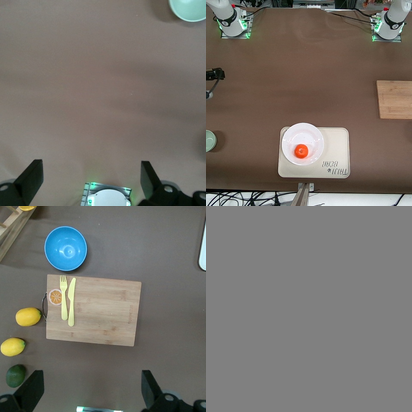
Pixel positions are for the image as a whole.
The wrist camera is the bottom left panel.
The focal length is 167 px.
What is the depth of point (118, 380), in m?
0.656
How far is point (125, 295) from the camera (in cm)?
58.4
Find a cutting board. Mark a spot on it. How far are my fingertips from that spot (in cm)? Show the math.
Where the fingertips would meet: pixel (93, 373), depth: about 16.4 cm
Cutting board: pixel (102, 311), depth: about 59.6 cm
Ahead = object depth - fingertip depth = 59.6 - 16.4 = 43.2 cm
Right of the fingertips: about 0.8 cm
Down from the fingertips: about -5.9 cm
Total distance = sqrt(ahead^2 + right^2 + down^2) = sqrt(43.2^2 + 0.8^2 + (-5.9)^2) = 43.6 cm
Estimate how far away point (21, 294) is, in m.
0.601
